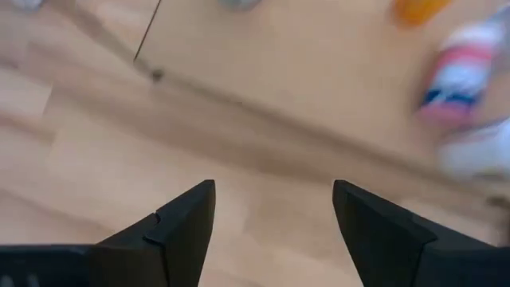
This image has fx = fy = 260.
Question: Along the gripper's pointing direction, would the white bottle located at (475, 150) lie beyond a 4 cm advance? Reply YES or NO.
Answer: YES

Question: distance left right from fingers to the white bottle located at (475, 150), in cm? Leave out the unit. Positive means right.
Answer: +16.4

